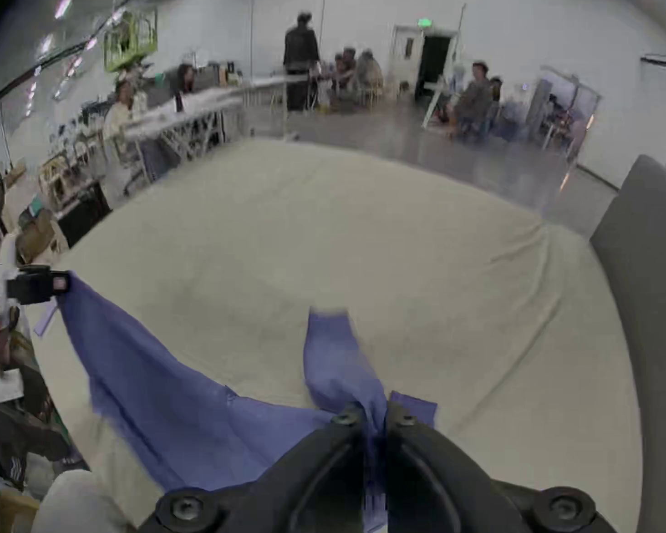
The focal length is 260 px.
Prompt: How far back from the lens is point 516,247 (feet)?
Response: about 2.3 feet

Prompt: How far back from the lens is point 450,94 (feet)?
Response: about 10.0 feet

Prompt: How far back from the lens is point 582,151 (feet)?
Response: about 12.7 feet

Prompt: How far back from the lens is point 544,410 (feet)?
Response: about 1.1 feet

